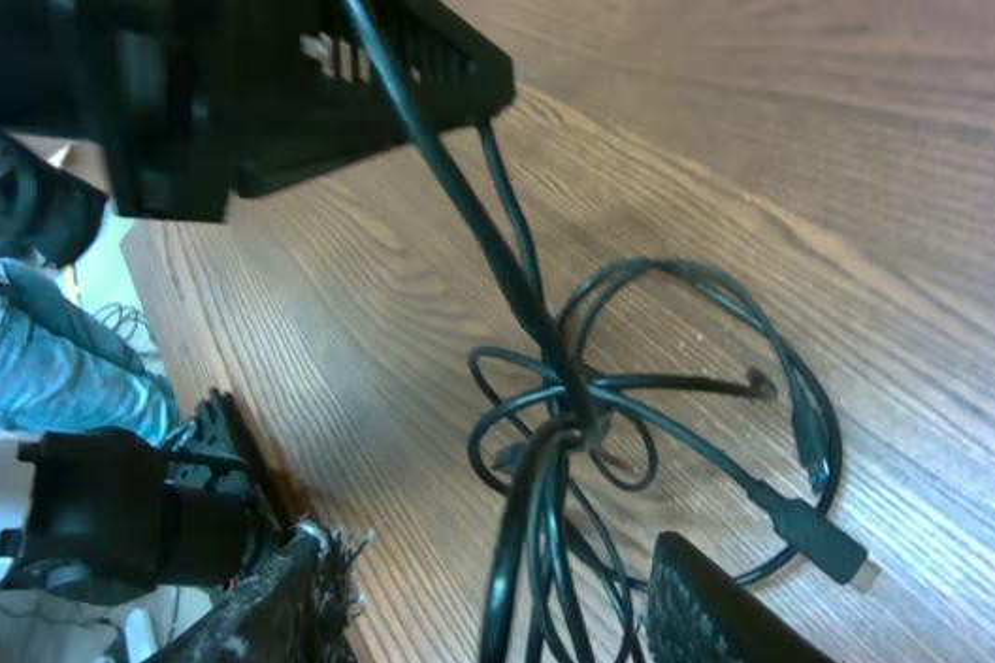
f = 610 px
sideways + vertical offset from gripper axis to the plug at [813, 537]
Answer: Right: 0.136 m / down: 0.123 m
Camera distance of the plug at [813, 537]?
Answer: 0.270 m
